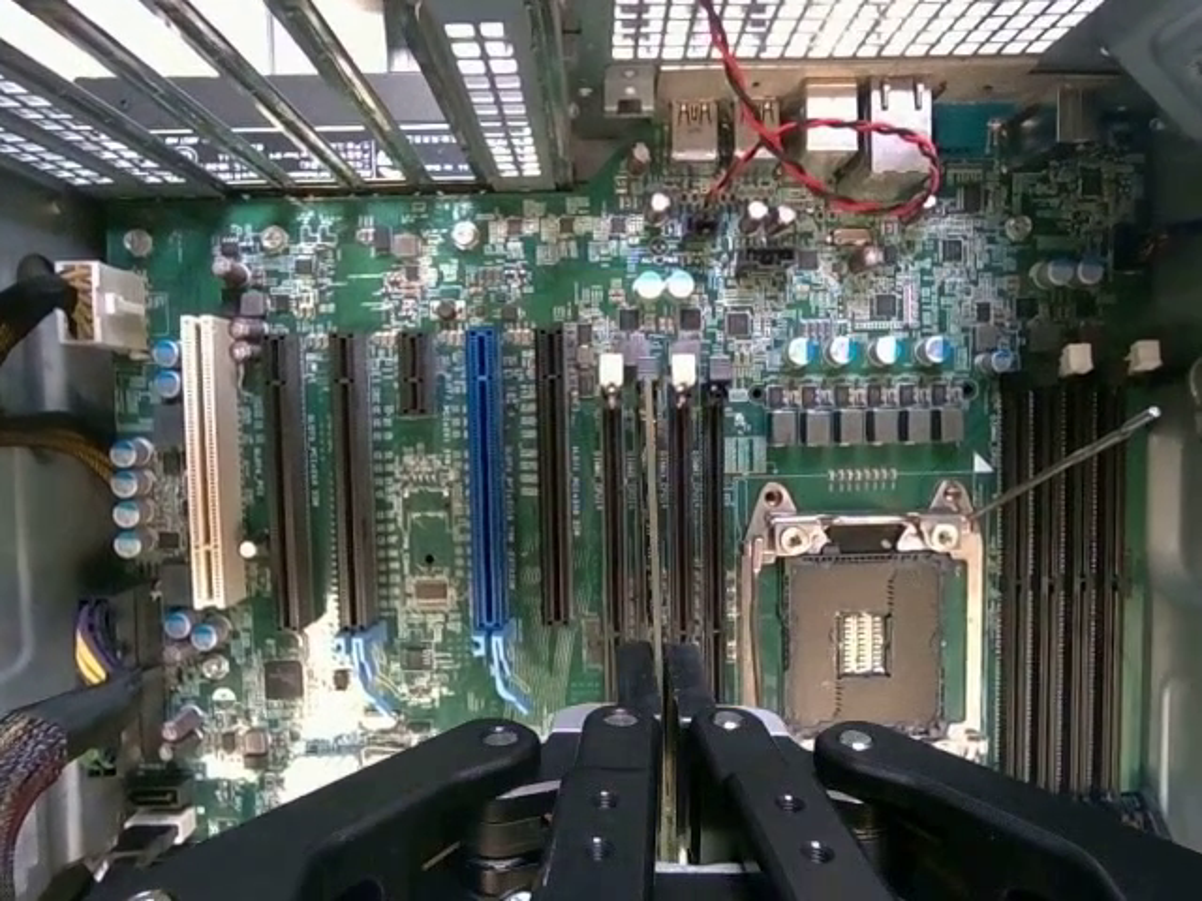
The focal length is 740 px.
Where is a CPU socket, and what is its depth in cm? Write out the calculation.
Pixel: (864, 631)
Endpoints: (740, 621), (982, 619)
Span in the image = √((982 − 740)² + (621 − 619)²) = 242 px
Real span ≈ 7.8 cm
Depth = focal length × real span ÷ span in the image = 740 × 7.8 ÷ 242 = 23.9 cm
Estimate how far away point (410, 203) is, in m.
0.226
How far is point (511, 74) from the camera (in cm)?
15.0
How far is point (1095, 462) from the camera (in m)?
0.231
